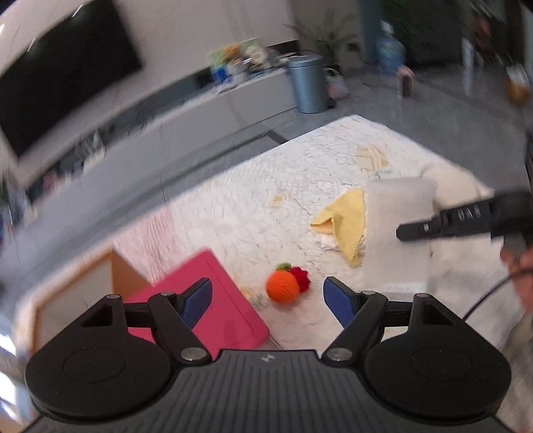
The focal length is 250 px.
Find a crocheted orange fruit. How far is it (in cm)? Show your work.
Position in the image: (282, 284)
Opposite edges: (268, 277), (296, 296)
Apparent size = √((296 − 268)² + (296 − 277)²) = 34 px
True size ≈ 4.1 cm
Depth = focal length × true size / apparent size = 250 × 4.1 / 34 = 30.1 cm
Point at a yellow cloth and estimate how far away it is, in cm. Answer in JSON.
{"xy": [341, 218], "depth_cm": 34.2}
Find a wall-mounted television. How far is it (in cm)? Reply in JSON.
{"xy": [87, 51], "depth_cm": 95.8}
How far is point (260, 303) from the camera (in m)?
0.319
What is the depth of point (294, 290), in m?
0.288
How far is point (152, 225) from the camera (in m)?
0.500
